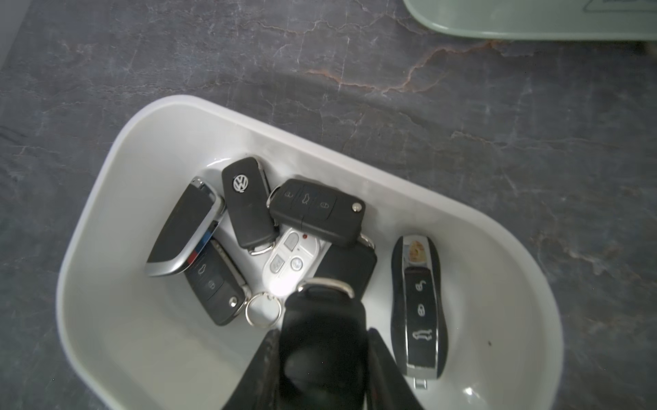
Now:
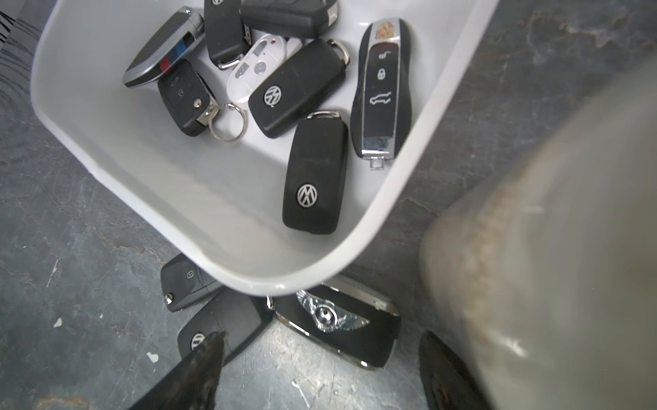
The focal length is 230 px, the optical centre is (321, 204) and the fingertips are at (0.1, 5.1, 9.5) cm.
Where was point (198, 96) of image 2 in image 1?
[233, 294]
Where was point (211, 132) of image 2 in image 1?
[246, 318]
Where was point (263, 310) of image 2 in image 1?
out of view
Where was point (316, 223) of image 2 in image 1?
out of view
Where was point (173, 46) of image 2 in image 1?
[200, 239]
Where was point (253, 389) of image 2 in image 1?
out of view
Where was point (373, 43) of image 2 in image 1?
[407, 265]
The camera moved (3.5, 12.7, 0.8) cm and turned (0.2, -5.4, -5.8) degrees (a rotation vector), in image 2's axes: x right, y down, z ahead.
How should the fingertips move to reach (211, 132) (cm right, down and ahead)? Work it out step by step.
In image 1: (246, 318)
Lens distortion: small
Corrected for the turn = (246, 318) rotated by (-0.2, 5.4, 5.8) degrees = (258, 309)
Parallax in y = 309 − 132 = 177 px
Pixels from centre = 309 − 204 = 105 px
Depth = (focal length × move down − pixels from centre × move ahead) ÷ parallax = (230 × 12.7 − 105 × 0.8) ÷ 177 = (2921 − 84) ÷ 177 = 2837 ÷ 177 = 16.0 cm
Right of the camera ≈ -7.6 cm
Down from the camera ≈ -4.7 cm
From the fingertips = (right, down, depth) − fingertips = (-7.6, -4.7, 16.0) − (0.1, 5.1, 9.5) = (-7.7, -9.8, 6.5) cm
If I closed now, would that point be between the fingertips? no
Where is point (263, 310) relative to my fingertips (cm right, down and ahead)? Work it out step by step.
In image 1: out of view, so can't triangulate
Estimated depth ≈ 13.6 cm
Right of the camera ≈ -3.4 cm
Down from the camera ≈ 5.9 cm
From the fingertips = (right, down, depth) − fingertips = (-3.4, 5.9, 13.6) − (0.1, 5.1, 9.5) = (-3.5, 0.8, 4.1) cm
If I closed now, would that point be between the fingertips? no
